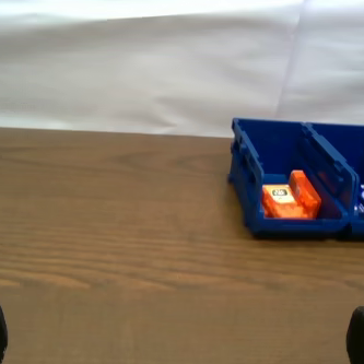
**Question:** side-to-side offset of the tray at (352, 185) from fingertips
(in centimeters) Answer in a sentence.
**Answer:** For the fingers to line up with the tray at (352, 185), the hand should shift 16.7 cm to the right.

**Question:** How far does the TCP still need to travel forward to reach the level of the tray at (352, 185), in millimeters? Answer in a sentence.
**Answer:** The forward distance from the fingertips along the tool axis to the tray at (352, 185) is 263 mm.

